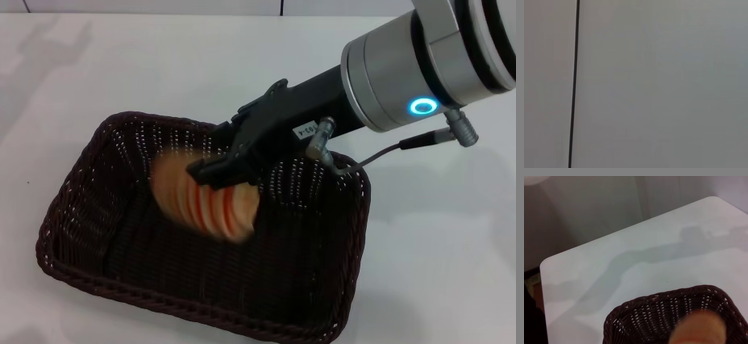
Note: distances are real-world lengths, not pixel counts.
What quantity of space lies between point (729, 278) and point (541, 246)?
0.800 metres

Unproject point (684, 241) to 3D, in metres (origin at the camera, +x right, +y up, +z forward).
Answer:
(0.129, 0.050, 0.586)

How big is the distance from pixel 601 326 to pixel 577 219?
568mm

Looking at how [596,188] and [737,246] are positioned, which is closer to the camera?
[737,246]

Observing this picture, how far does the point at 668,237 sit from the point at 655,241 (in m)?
0.037

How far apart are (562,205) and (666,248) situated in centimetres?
47.7

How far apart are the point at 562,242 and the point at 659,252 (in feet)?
1.835

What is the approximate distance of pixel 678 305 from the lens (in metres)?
0.371

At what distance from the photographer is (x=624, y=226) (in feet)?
3.120

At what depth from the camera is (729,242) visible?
556 millimetres

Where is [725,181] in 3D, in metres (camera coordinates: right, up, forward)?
(0.271, 0.238, 0.668)

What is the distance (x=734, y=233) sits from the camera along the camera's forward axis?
0.574 metres

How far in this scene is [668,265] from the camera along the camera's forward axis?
0.531m

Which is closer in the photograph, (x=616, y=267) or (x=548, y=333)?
(x=548, y=333)

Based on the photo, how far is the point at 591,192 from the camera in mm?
818

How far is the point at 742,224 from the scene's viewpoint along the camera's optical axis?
1.960 ft

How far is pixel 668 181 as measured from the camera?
31.74 inches

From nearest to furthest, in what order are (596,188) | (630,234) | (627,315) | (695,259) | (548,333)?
1. (627,315)
2. (548,333)
3. (695,259)
4. (630,234)
5. (596,188)

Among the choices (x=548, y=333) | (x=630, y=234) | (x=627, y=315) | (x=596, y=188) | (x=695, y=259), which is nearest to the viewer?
(x=627, y=315)

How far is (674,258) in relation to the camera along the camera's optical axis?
0.544 metres

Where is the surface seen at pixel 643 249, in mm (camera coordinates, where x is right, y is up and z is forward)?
(21, 28, 589)

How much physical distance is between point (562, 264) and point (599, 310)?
7.94 inches

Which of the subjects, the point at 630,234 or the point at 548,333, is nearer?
the point at 548,333
